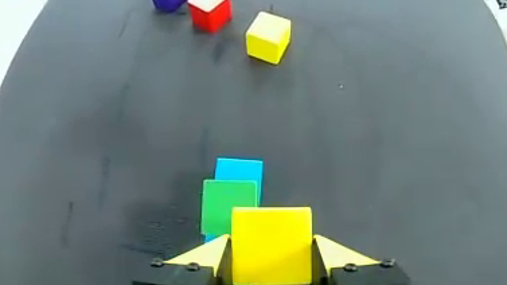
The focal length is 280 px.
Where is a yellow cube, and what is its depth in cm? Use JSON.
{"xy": [268, 35], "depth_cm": 22.7}
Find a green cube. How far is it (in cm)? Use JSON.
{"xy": [221, 194], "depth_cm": 14.9}
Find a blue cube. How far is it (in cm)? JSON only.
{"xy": [229, 167], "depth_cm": 18.5}
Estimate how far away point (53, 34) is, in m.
0.269
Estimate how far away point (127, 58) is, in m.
0.253
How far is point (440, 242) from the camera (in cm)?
19.5
